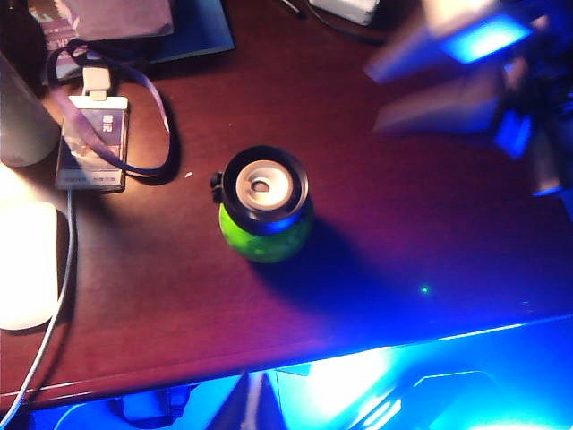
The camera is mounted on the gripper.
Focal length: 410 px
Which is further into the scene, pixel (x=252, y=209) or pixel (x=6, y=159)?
pixel (x=6, y=159)
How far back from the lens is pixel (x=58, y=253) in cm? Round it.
36 cm
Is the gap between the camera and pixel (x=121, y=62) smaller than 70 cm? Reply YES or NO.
YES
